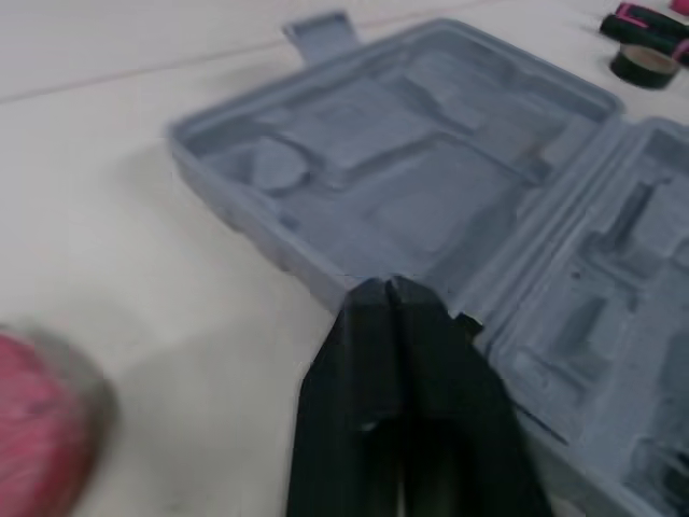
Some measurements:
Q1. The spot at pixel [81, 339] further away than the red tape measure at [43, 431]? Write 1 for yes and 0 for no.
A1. 1

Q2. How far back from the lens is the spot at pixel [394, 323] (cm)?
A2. 7.6 centimeters

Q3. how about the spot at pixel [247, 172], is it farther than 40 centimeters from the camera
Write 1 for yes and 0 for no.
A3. 0

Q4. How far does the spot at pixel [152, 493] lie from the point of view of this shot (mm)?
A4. 100 millimeters

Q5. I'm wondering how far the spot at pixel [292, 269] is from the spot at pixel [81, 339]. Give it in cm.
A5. 6.4 centimeters

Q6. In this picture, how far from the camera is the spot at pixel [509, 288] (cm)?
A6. 14.1 centimeters

